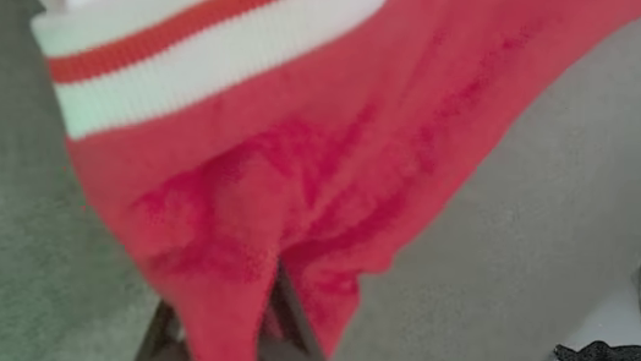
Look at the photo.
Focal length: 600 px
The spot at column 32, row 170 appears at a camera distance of 120 mm.
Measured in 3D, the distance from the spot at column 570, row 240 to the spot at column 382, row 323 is 122 mm.
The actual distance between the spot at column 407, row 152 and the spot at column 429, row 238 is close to 38 mm.
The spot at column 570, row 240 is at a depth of 274 mm.
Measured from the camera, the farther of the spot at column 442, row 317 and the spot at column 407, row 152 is the spot at column 442, row 317.
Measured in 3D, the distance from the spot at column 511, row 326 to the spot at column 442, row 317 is 44 mm.
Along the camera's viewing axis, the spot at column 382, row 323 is 192 mm out.
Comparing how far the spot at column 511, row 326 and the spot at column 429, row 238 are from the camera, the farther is the spot at column 511, row 326.
